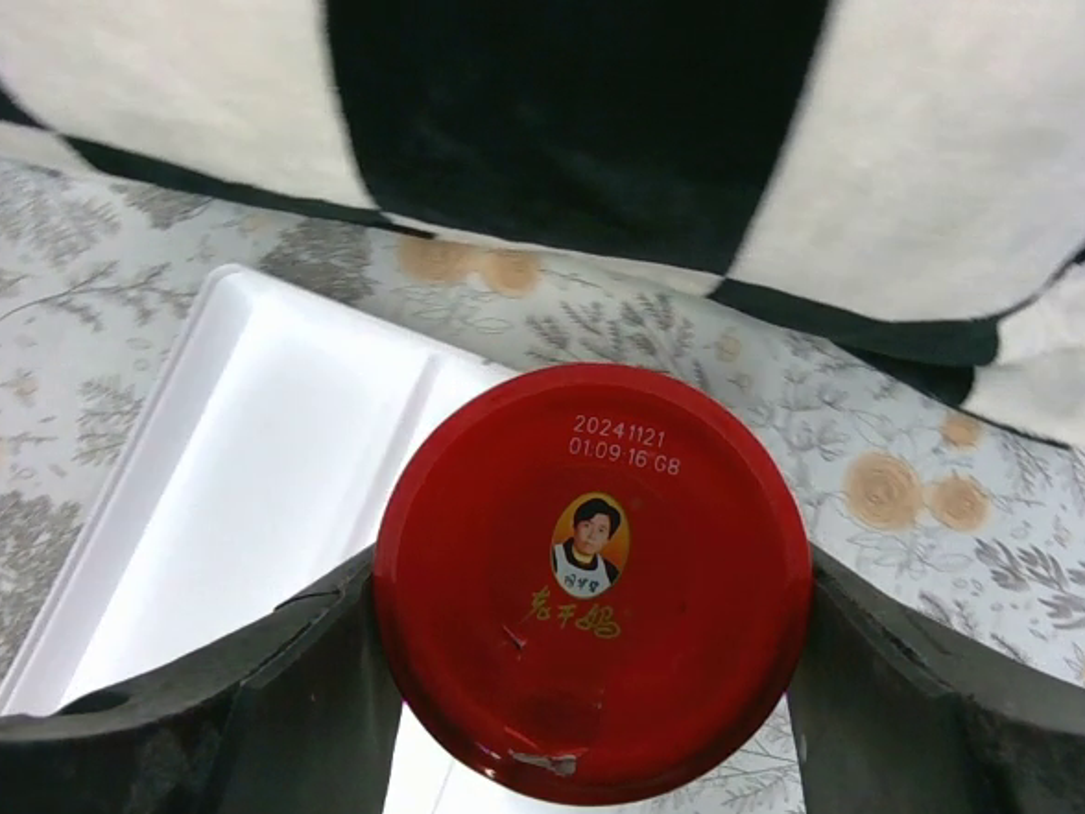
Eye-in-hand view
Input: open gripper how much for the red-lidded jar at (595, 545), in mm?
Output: I'd say 64 millimetres.
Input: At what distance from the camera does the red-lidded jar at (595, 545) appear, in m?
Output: That's 0.116 metres.
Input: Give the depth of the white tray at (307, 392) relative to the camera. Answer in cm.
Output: The camera is 39.8 centimetres from the white tray at (307, 392).
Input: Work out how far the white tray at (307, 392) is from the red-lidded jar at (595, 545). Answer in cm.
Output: Estimated: 32.0 centimetres.
